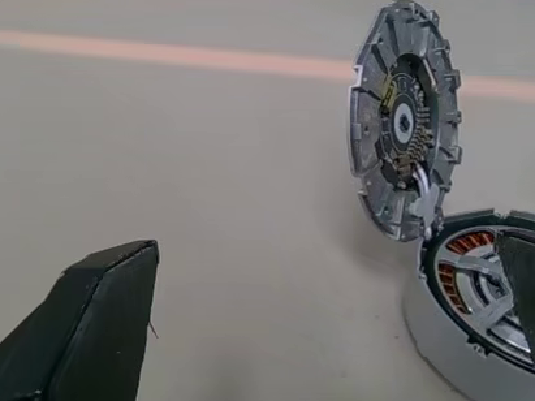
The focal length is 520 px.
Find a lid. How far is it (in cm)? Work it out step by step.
Location: (404, 93)
Opposite edges: (404, 0), (404, 240)
Apparent size = 240 − 0 = 240 px
Real size ≈ 8.2 cm
Depth = focal length × real size ÷ apparent size = 520 × 8.2 ÷ 240 = 17.8 cm
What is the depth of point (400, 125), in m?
0.18
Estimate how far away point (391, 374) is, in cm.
17.5
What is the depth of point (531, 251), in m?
0.09
